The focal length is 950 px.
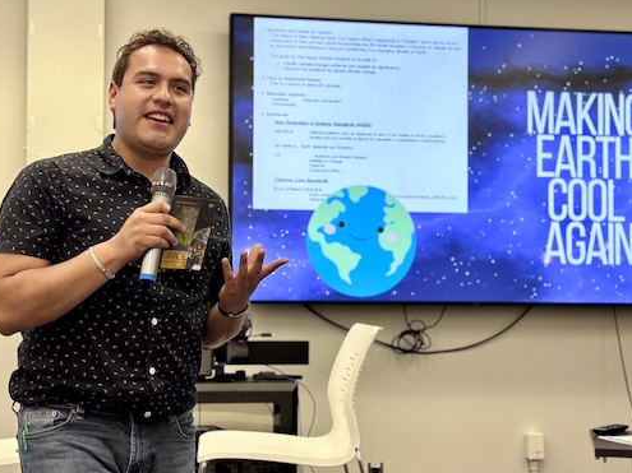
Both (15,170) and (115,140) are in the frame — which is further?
(15,170)

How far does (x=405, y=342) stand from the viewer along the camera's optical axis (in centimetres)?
433

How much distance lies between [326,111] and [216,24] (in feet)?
2.10

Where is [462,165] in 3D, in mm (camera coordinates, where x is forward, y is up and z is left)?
(4285, 322, -662)

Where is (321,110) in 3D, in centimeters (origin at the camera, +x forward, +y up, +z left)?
(422, 56, -2)

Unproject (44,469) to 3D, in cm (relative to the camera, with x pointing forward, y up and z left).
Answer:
(141, -35, 40)

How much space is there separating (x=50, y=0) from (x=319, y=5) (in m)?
1.19

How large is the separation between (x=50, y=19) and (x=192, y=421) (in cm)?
296

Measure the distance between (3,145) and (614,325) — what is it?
114 inches

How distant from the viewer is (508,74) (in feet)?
14.2

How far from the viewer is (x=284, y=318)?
424 cm

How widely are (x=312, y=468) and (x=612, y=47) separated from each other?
238 centimetres

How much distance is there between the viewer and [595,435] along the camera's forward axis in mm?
2928

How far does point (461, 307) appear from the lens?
14.3ft

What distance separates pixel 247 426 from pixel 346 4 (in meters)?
1.96

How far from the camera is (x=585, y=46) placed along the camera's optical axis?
4.40 meters

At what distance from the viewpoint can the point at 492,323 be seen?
14.4ft

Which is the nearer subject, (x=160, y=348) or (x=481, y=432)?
(x=160, y=348)

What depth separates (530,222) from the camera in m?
4.30

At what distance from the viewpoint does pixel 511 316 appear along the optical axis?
14.4ft
